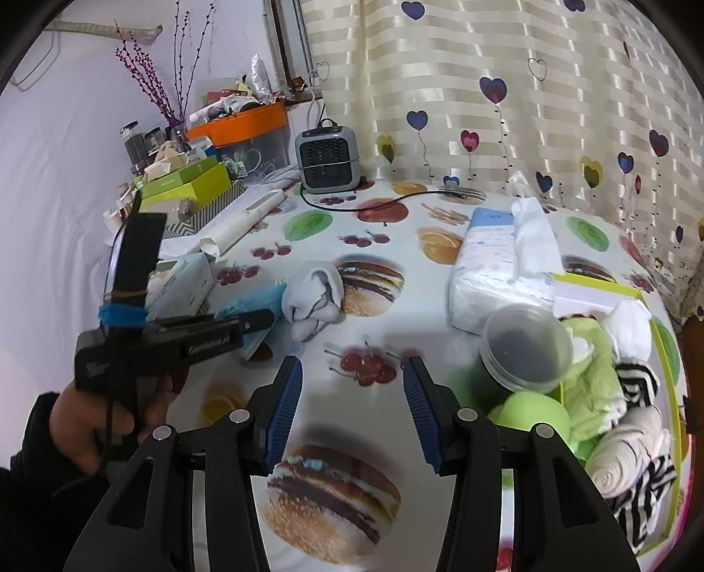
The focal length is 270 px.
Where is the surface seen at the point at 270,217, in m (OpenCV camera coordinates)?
(-0.150, -0.146, 0.482)

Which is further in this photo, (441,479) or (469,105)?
(469,105)

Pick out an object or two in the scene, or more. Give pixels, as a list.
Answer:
- yellow-green box [666, 372]

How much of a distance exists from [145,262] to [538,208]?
0.343 metres

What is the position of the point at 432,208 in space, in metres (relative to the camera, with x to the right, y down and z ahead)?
(0.136, -0.144, 0.419)

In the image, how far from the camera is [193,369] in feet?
0.804

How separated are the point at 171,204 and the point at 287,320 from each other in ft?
1.512

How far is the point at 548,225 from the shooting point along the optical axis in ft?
0.645

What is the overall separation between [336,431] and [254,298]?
14.4cm

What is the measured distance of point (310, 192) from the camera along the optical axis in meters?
0.536

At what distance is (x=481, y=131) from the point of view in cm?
46.9

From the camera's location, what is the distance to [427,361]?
219mm

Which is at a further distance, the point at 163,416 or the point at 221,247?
the point at 221,247

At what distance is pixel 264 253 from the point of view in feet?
1.271

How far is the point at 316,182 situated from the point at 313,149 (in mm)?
69

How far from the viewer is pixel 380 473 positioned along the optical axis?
157mm

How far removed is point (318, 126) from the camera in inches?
18.78

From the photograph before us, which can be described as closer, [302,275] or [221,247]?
[302,275]
